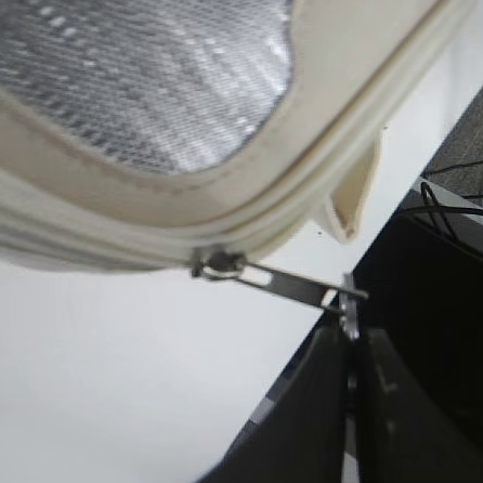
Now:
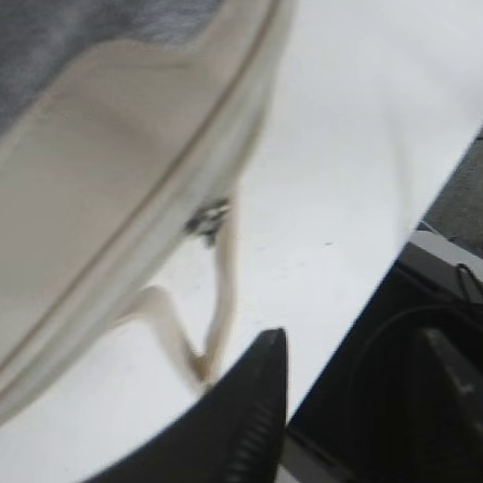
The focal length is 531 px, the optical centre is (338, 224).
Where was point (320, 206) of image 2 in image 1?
hidden
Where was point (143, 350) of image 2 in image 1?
hidden
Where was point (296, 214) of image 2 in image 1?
hidden
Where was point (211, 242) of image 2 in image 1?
hidden
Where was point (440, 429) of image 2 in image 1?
on the gripper
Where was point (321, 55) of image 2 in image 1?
out of view
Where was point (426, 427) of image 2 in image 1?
on the gripper
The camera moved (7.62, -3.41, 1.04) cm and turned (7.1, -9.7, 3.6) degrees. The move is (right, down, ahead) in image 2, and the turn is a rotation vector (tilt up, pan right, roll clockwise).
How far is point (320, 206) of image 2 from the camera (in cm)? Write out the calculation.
Same point in image 1: hidden, so can't triangulate
Estimated depth ~ 28.1 cm
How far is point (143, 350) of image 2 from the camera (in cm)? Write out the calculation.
Same point in image 1: hidden, so can't triangulate
Estimated depth ~ 25.0 cm
